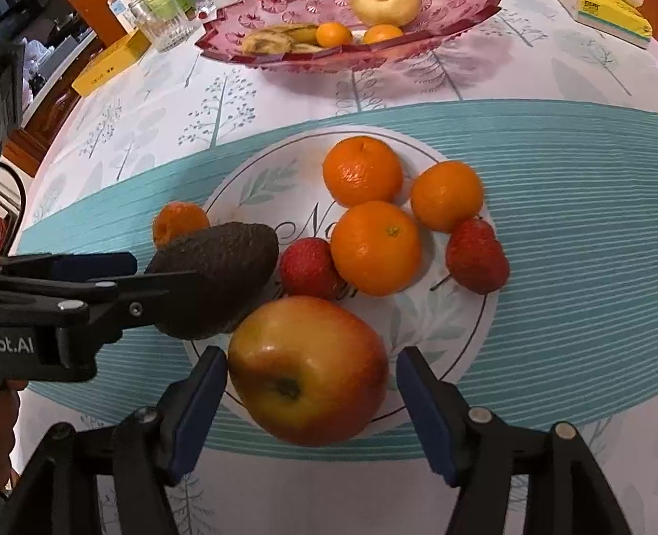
Query: depth from camera for the yellow box at <110, 66>
Result: about 42.2 centimeters
Query: Estimate, in the real 3D scene, the distance from the red-yellow apple at <307, 369> to the yellow box at <110, 66>.
Result: about 68.5 centimeters
Query: For pixel <466, 340> and pixel <235, 20>, which is farther from the camera?
Result: pixel <235, 20>
Query: What's the z-distance of the red-yellow apple at <307, 369> from the camera?
Result: about 10.7 centimeters
Query: quick q: pixel <311, 402> farther from cam than pixel <186, 401>? Reply YES or NO.
Result: YES
Query: Now determine: pixel <214, 34> or pixel <190, 385>, which is farther from the camera?
Result: pixel <214, 34>
